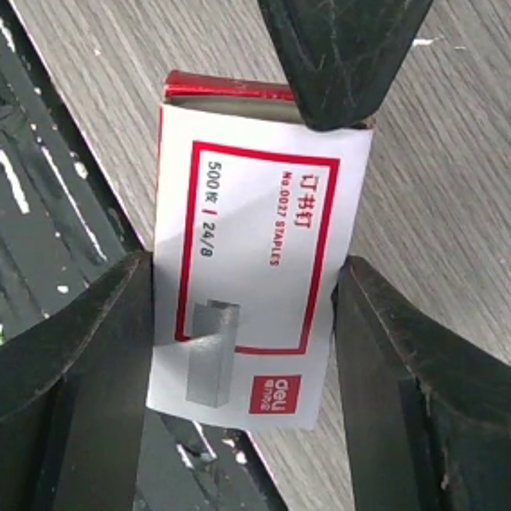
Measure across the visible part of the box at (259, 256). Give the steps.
Actual size ~ 3.6 cm
Opposite edges: (154, 239), (339, 270)
Size in pixels = sqrt((339 - 154)**2 + (270 - 239)**2) = 188 px
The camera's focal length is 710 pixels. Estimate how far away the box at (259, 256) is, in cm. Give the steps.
Depth = focal length * actual size / size in pixels = 710 * 3.6 / 188 = 13.6 cm
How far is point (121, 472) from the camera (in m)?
0.10
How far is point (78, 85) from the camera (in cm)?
24.7
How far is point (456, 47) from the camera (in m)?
0.23
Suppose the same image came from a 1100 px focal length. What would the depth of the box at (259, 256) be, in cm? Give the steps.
Depth = focal length * actual size / size in pixels = 1100 * 3.6 / 188 = 21.1 cm
